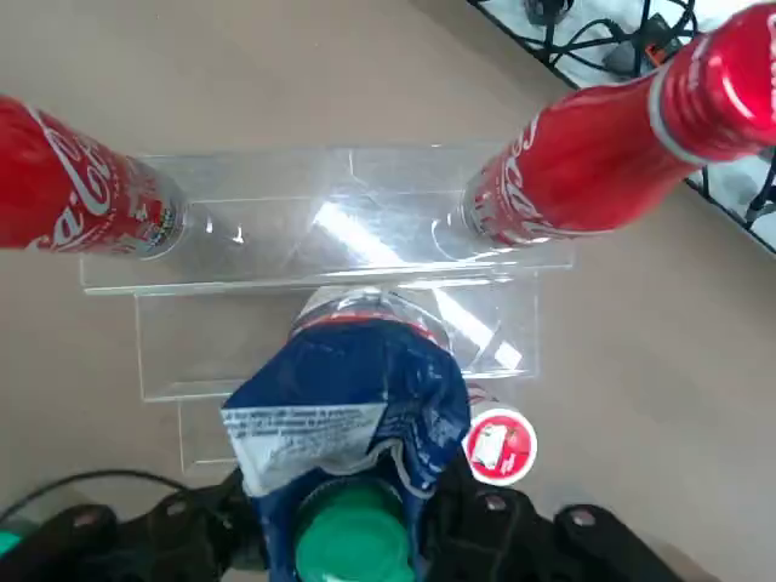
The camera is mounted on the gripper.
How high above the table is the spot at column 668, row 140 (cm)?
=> It's 31.4cm up.
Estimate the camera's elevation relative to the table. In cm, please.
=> The camera is at 42.4cm.
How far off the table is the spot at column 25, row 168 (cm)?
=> It's 27.4cm up.
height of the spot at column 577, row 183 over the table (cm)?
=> Its height is 28.0cm.
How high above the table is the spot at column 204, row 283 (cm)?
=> Its height is 14.9cm.
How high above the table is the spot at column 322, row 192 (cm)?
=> Its height is 15.0cm.
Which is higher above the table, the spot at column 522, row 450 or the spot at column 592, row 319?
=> The spot at column 522, row 450 is higher.
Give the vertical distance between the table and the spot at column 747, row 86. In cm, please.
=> It's 33.4cm up.
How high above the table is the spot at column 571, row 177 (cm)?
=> Its height is 27.8cm.
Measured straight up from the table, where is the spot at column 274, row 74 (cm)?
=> It's 0.0cm up.
